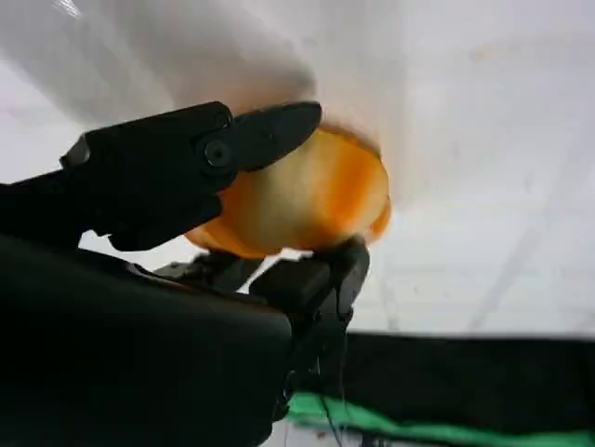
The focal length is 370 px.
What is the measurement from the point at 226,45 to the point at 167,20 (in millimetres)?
21

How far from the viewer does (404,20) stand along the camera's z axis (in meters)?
0.111

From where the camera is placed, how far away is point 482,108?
13.8 cm

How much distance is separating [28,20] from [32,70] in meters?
0.027

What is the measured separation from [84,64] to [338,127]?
0.107 m

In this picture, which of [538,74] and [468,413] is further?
[468,413]

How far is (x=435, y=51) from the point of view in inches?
4.69

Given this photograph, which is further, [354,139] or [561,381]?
[561,381]

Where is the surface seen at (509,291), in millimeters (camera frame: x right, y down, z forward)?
(169, 51, 290)

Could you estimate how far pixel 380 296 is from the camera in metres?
0.346

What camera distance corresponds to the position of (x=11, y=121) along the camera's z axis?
18.6 centimetres

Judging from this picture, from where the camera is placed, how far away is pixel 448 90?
0.434 feet

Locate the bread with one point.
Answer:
[307,200]

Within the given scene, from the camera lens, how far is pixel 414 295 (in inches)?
12.99

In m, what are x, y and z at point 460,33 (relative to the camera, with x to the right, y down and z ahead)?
(0.051, -0.060, 0.113)

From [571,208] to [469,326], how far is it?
0.247 meters

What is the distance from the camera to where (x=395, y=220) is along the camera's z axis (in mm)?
218

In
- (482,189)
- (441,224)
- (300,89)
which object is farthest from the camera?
(441,224)
